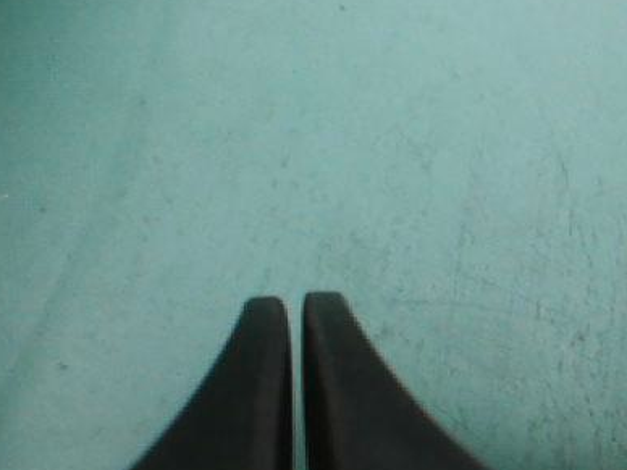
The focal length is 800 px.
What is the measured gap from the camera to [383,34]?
365 millimetres

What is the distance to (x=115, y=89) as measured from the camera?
284mm

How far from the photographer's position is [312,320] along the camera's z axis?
10.7 cm

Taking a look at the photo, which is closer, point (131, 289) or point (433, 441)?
point (433, 441)

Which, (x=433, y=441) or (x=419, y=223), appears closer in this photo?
(x=433, y=441)

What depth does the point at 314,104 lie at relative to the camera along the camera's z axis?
334 millimetres

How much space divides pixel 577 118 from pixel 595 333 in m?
0.114

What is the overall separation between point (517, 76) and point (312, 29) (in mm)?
128

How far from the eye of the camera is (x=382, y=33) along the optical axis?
0.365 metres

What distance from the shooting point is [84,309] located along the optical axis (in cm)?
26.3

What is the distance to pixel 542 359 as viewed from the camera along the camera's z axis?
1.233 feet

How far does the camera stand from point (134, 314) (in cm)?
27.2

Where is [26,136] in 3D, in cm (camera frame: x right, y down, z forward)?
(-9.6, -3.3, 26.3)

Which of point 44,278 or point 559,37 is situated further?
point 559,37

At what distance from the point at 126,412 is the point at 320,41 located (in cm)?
17.4

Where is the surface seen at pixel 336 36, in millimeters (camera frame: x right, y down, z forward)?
(11, -89, 349)

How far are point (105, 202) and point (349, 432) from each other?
20.8 centimetres

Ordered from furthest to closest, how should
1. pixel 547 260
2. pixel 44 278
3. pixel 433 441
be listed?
pixel 547 260
pixel 44 278
pixel 433 441

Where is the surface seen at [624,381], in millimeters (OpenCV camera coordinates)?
(149, 69, 403)

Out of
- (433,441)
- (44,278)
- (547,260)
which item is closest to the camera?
(433,441)

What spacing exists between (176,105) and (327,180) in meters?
0.071

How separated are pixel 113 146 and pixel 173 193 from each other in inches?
1.08

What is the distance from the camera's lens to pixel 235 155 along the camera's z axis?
30.7 cm
